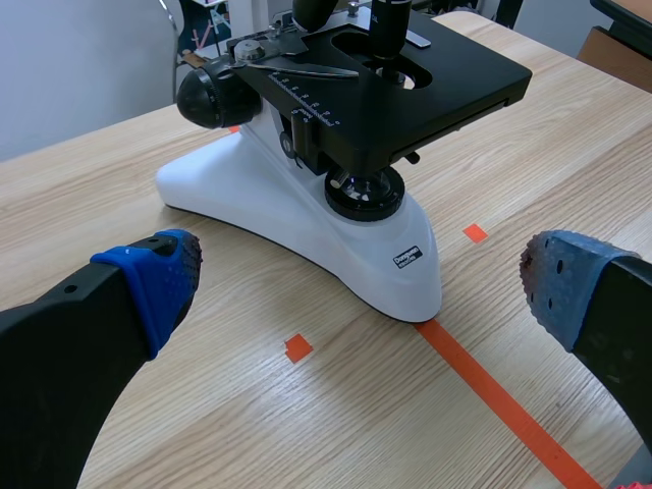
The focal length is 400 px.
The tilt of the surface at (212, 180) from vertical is 63°.
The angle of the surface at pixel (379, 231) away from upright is 59°.
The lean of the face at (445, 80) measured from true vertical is 88°.
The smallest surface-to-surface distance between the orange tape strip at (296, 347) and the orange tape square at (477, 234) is 199 mm.
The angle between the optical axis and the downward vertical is 39°.
